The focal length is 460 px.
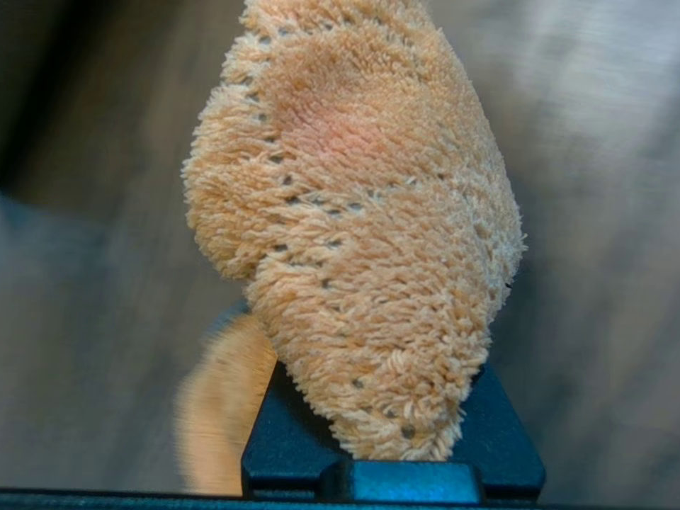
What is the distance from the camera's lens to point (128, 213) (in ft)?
0.78

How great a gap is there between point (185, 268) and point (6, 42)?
150 mm

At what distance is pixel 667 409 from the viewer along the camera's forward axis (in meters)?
0.10

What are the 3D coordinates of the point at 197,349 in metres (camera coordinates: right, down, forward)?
(-0.062, 0.041, 0.200)

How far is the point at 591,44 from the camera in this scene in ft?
0.37

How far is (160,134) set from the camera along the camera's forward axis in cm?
22.6

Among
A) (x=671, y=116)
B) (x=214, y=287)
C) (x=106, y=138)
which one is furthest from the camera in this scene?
(x=106, y=138)

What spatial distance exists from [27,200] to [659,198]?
340 mm

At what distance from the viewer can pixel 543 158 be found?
0.390 ft

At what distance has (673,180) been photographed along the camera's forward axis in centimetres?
10.2

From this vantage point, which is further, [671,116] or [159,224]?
[159,224]

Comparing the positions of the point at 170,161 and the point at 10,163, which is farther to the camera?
the point at 10,163

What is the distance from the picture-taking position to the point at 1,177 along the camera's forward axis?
1.047ft

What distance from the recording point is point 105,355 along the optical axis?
242 millimetres

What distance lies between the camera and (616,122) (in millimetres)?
109

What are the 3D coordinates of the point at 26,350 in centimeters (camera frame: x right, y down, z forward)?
(-20.5, 6.2, 29.6)

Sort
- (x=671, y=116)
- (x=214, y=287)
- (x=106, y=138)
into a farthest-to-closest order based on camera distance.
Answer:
1. (x=106, y=138)
2. (x=214, y=287)
3. (x=671, y=116)

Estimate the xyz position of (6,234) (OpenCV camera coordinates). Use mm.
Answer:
(-234, -15, 317)

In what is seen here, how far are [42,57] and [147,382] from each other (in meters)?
0.18

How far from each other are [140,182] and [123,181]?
0.01m

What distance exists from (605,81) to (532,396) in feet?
0.26

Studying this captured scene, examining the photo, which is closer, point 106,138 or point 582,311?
point 582,311

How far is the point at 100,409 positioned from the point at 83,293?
6.5 centimetres
